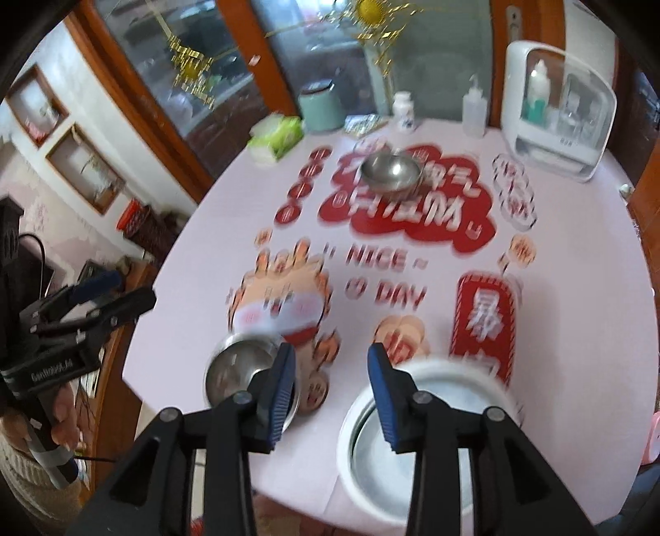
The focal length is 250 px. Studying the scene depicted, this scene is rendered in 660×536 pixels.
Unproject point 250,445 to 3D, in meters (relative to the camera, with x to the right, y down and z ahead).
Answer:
(-0.025, 0.051, 0.064)

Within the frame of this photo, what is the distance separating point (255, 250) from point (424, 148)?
0.436 meters

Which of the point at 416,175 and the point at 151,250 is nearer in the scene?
the point at 416,175

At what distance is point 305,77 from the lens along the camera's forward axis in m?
0.565

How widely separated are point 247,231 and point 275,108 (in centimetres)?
49.8

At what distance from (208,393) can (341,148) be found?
580mm

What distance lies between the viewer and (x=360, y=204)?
45.0 centimetres

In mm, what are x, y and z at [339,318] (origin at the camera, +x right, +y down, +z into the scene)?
(12, 50, 358)

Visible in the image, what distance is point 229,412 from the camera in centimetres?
6.9

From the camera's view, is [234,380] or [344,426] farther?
[234,380]

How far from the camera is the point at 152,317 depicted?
463 millimetres

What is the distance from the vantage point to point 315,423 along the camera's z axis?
0.971 feet

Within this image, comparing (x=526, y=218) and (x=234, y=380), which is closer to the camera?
(x=234, y=380)

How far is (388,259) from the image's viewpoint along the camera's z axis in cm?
38.1

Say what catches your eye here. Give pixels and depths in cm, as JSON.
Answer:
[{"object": "stacked white plates", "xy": [387, 474], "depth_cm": 23.9}]

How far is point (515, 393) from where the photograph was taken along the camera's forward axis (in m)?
0.241

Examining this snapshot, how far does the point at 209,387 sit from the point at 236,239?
31.1 cm

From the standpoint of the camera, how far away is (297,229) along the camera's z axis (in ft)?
1.500
